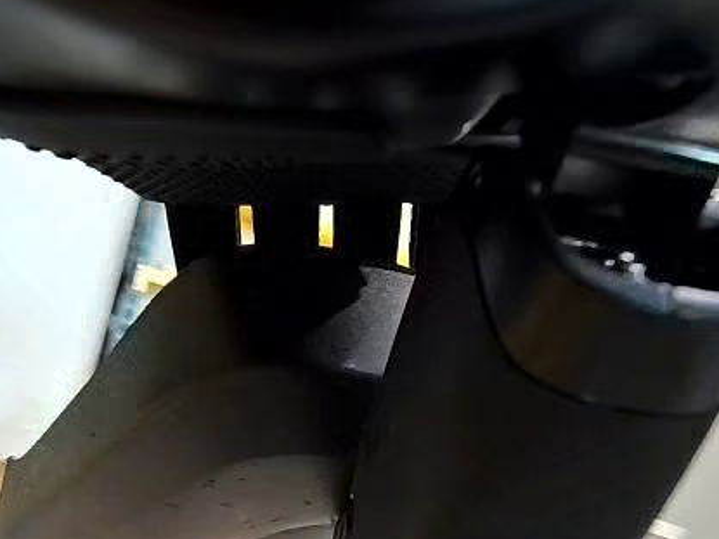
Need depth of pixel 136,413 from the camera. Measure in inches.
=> It's roughly 4.5 in from the lens.
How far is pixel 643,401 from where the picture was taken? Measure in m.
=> 0.069 m from the camera.
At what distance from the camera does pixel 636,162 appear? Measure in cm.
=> 6.5 cm or so.
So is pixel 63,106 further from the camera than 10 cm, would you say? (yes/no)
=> no
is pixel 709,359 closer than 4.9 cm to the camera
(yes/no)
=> no
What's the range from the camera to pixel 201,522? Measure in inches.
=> Its depth is about 4.5 in.
